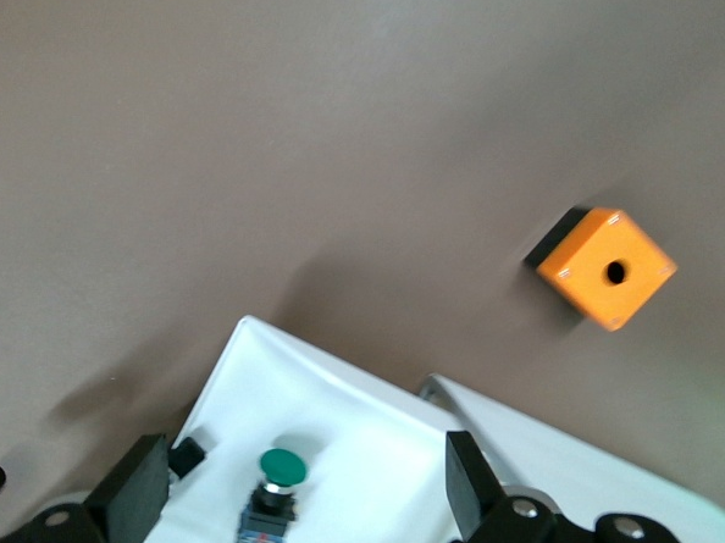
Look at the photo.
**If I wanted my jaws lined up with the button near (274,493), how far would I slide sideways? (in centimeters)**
Best guess: 3.5 cm to the left.

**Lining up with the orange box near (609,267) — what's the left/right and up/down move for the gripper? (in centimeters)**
The move is 24.3 cm to the right and 3.4 cm up.

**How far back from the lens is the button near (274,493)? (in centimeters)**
Its depth is about 35.3 cm.

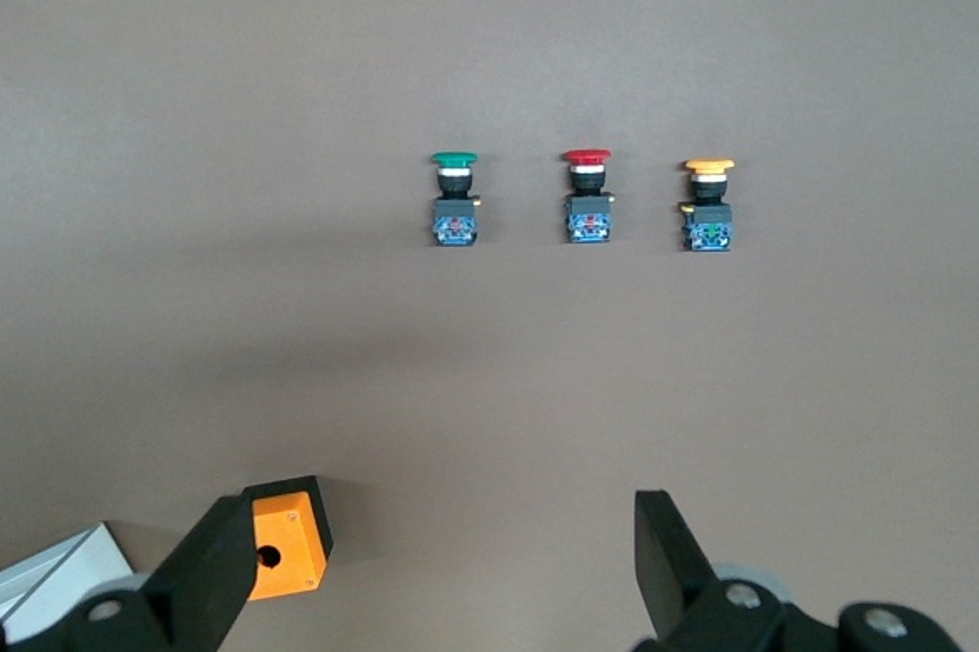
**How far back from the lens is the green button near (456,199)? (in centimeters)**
Its depth is about 54.3 cm.

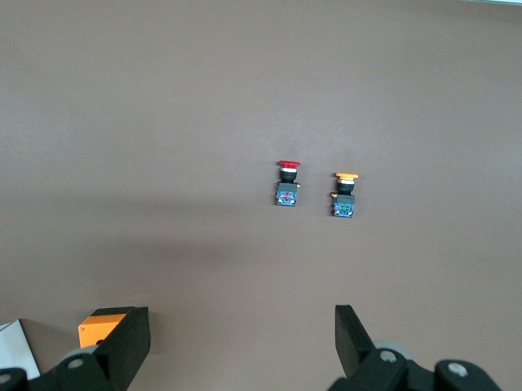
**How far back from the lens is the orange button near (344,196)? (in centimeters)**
Its depth is about 54.7 cm.

